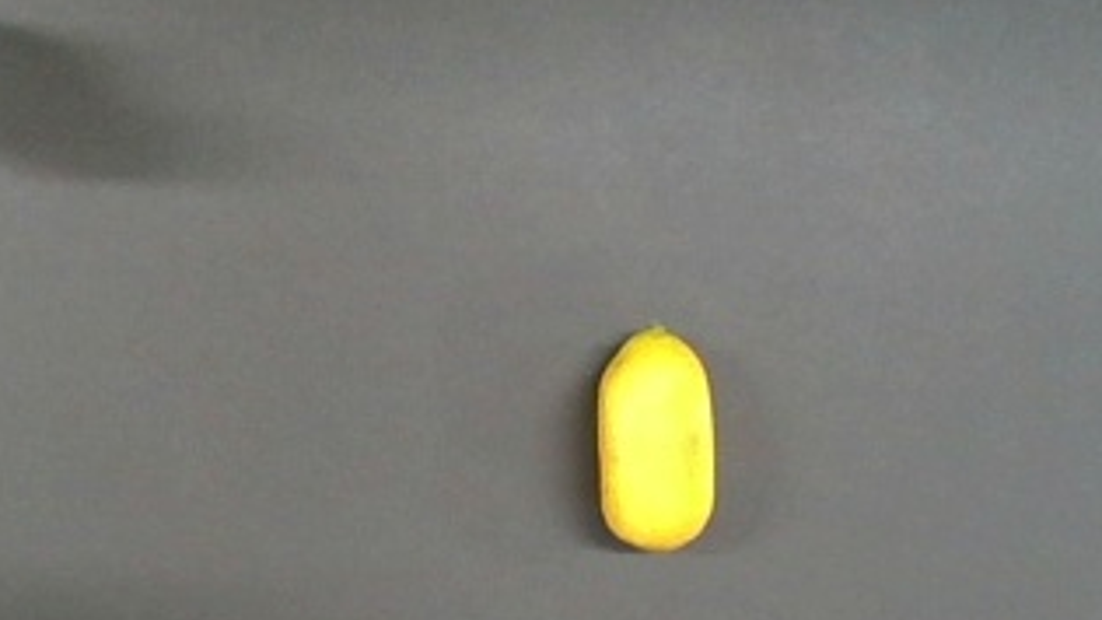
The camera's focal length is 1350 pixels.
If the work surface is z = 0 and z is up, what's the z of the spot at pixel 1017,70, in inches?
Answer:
0.0 inches
